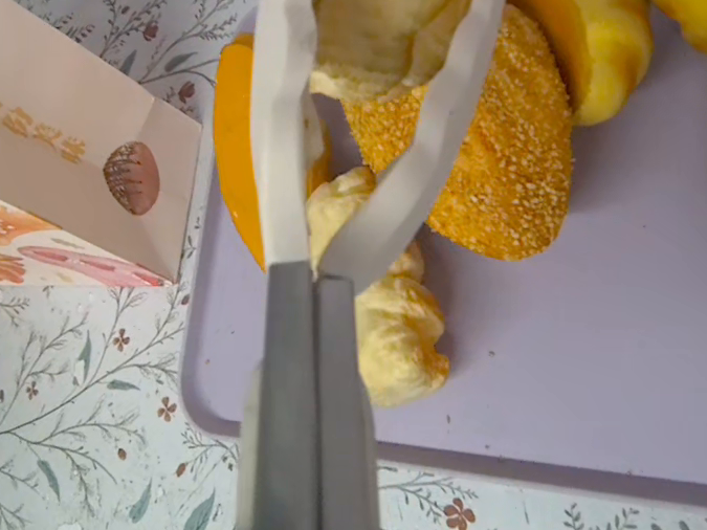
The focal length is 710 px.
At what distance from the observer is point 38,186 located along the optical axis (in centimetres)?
36.6

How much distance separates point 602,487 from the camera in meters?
0.323

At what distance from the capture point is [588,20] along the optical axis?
302mm

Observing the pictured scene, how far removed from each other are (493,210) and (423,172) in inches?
7.59

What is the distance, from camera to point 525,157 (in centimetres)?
29.7

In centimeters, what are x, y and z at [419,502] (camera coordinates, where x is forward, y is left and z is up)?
(36.0, -3.1, -10.7)

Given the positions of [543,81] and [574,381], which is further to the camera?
[574,381]

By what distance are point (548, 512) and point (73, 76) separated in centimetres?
32.1

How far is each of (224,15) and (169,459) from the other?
0.952ft

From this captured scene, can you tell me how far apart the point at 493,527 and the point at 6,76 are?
31.7 cm

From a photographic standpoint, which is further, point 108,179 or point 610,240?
point 108,179

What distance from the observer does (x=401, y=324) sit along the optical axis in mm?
323

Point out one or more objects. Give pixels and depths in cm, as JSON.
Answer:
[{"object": "tray", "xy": [674, 433], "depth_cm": 31.5}]

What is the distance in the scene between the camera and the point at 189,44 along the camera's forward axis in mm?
510

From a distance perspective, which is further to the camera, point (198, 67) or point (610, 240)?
point (198, 67)

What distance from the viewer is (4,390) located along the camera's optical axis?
51.5 centimetres

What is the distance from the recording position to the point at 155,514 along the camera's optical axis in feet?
1.409

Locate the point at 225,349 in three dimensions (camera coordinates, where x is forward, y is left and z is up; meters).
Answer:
(0.427, 0.078, -0.046)
